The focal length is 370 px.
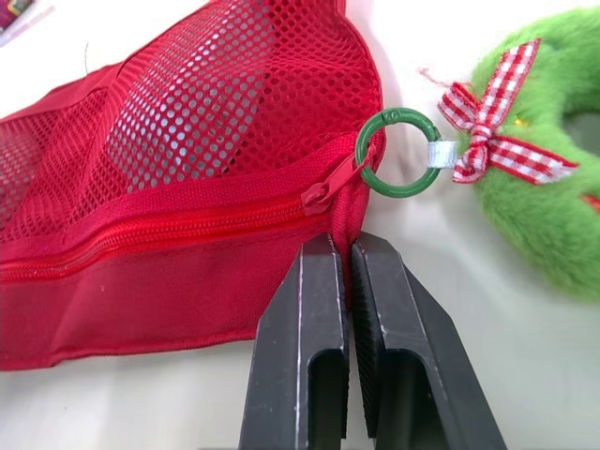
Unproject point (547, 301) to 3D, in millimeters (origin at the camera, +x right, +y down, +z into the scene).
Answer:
(55, 18, 80)

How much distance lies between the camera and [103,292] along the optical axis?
0.118 m

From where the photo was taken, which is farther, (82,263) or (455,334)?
(82,263)

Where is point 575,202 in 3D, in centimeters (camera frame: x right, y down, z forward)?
(5.3, -0.4, 6.9)

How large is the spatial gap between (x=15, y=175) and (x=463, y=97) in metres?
0.204

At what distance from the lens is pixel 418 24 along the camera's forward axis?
13.2 centimetres

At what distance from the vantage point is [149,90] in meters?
0.133

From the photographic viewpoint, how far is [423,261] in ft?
0.315

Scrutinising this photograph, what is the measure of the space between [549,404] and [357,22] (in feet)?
0.473

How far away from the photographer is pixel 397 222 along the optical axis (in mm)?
106

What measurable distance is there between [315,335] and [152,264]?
2.89 inches

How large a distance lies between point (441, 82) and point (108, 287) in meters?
0.127

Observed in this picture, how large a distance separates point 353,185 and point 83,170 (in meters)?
0.125

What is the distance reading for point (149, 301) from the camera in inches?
4.42

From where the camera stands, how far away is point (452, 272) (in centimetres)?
9.2

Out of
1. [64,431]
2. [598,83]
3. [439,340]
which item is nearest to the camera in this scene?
[439,340]

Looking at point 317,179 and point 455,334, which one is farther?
point 317,179

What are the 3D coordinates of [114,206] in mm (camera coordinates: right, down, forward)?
(-63, -6, 124)

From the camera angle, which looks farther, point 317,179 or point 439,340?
point 317,179

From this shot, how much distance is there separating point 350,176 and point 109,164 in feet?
0.310

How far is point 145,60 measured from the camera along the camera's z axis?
153 mm

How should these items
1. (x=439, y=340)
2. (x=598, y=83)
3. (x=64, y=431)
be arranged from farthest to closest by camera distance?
(x=64, y=431) > (x=598, y=83) > (x=439, y=340)

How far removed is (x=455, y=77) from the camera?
11.6 centimetres
